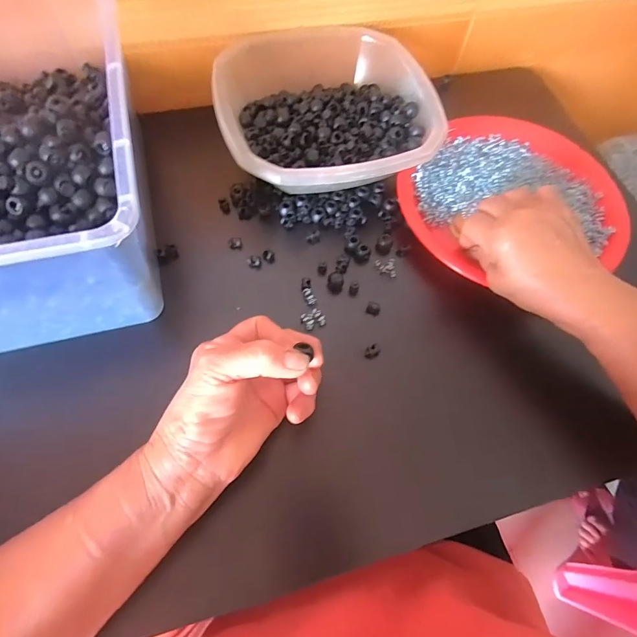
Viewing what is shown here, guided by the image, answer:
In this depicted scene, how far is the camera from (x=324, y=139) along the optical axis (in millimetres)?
380

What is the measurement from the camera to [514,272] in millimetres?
305

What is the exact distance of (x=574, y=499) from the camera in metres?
0.976

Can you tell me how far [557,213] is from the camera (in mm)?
305

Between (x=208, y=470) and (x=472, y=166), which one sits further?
(x=472, y=166)

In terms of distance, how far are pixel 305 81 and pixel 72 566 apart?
483 mm

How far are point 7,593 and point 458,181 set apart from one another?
1.565ft

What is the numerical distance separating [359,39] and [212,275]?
0.308 m

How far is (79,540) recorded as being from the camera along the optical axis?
210 millimetres

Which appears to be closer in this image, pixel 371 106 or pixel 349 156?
pixel 349 156

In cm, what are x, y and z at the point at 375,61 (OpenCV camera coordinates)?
(6.3, -28.2, 42.1)

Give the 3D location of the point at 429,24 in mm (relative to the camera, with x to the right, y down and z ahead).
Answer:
(139, -368, 481)

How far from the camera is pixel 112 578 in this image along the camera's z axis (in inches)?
8.50

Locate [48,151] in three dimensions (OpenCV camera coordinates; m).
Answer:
(-0.190, -0.118, 0.271)

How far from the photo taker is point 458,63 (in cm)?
50.7

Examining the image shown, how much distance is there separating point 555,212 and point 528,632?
290mm

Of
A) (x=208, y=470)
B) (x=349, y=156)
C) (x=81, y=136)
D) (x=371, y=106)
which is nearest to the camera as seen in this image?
(x=208, y=470)

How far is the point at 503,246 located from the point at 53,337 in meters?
0.373

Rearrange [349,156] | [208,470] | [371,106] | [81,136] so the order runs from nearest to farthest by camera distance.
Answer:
[208,470] → [81,136] → [349,156] → [371,106]

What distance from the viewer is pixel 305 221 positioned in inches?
15.52

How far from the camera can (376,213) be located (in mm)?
398

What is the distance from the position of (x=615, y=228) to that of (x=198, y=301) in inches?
16.69
